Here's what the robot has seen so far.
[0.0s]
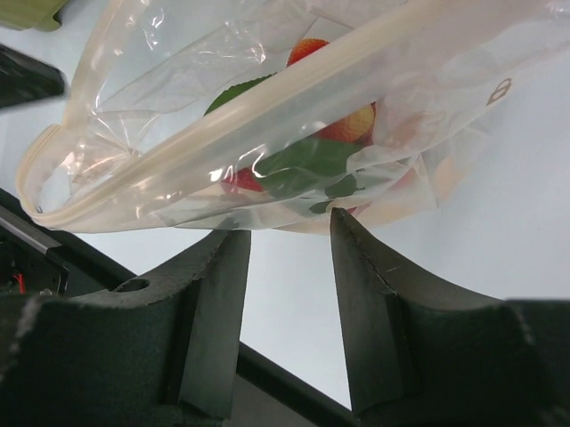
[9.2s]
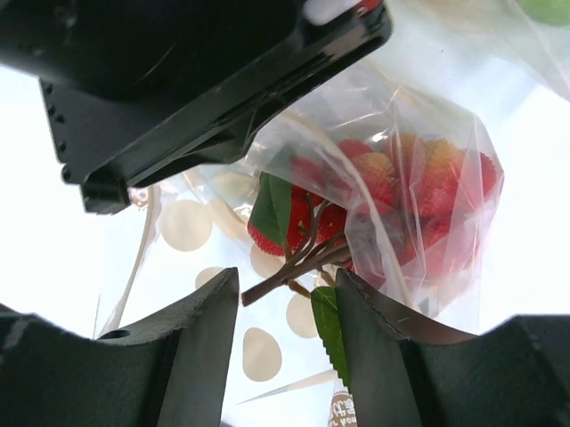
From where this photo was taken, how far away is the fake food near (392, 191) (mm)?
214
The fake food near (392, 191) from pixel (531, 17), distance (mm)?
143
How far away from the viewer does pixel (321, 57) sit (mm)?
82
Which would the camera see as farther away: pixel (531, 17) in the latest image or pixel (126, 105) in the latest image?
pixel (531, 17) in the latest image
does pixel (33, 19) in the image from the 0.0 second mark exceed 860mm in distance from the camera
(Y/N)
N.
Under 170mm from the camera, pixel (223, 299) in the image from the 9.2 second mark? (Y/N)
Y.
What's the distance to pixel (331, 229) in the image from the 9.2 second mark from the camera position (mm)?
215
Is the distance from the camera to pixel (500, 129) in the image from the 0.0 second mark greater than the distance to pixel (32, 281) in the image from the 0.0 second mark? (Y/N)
N.
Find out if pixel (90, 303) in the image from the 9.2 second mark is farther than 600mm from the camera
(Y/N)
N.
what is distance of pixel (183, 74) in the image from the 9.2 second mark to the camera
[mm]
80
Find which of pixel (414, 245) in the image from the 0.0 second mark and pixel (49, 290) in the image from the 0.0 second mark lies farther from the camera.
pixel (49, 290) in the image from the 0.0 second mark
